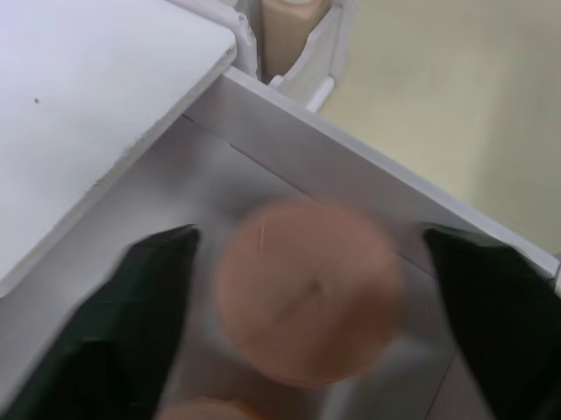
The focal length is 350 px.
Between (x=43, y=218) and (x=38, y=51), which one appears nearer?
(x=43, y=218)

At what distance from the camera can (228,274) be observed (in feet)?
0.280

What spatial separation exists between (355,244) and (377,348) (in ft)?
0.084

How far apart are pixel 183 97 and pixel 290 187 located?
5.5 cm

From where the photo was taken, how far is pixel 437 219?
0.102m

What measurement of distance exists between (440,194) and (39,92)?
11.7cm

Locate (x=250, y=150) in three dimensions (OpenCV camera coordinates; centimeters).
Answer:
(-1.2, -2.2, 13.4)

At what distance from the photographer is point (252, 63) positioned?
12.0 cm

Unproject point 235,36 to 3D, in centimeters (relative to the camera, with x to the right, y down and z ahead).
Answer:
(-1.4, -5.6, 11.1)

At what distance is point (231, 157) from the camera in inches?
5.34

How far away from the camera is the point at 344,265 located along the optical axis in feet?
0.281

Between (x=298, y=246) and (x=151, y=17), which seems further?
(x=151, y=17)

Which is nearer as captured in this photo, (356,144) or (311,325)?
(311,325)

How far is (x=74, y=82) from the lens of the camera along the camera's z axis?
3.83 inches

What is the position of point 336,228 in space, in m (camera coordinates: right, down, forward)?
(0.014, 0.005, 0.089)

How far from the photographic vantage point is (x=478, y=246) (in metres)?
0.078

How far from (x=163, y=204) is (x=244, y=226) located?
4.5cm

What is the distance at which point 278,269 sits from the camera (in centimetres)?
8.5

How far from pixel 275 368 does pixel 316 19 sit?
18.9 centimetres

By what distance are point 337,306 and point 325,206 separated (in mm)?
26

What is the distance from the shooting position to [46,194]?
0.081 metres
